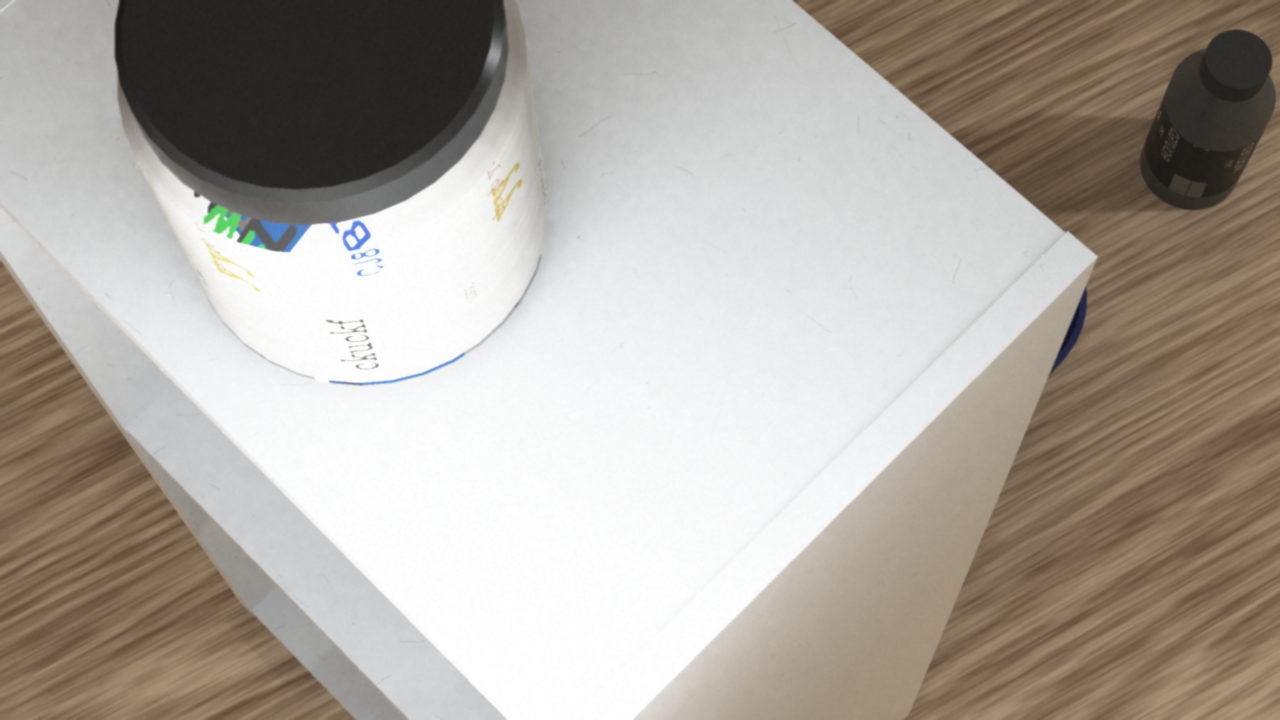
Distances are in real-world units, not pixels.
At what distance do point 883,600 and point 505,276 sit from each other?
226mm

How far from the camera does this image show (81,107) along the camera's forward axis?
59.0cm

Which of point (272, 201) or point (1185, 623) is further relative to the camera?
point (1185, 623)

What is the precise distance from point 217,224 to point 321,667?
1.982 ft

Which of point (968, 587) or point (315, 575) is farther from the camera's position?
point (968, 587)

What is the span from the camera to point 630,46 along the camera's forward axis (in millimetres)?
593

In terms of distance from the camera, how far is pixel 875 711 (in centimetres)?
93.6

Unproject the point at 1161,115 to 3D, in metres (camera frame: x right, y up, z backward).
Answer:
(0.246, 0.115, -1.099)

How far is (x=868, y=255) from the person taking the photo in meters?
0.571

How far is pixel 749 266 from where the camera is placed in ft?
1.872

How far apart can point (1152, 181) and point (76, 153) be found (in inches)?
26.77

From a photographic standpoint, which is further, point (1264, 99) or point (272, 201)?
point (1264, 99)

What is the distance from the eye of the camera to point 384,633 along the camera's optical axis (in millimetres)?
803

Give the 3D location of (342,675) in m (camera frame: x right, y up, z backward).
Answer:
(-0.135, -0.143, -1.059)

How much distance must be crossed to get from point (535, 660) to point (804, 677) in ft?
0.605

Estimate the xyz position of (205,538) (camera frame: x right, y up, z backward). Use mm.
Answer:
(-180, -74, -965)

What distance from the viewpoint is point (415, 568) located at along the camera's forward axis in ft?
1.788

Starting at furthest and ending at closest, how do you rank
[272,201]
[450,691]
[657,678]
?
[450,691] > [657,678] > [272,201]

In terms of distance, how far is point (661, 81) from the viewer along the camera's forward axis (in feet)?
1.932

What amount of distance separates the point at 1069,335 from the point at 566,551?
50.5 centimetres

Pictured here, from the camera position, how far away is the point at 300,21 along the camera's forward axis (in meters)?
0.478

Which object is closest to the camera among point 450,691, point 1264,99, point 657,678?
point 657,678

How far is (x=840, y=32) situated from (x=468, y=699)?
0.506 meters
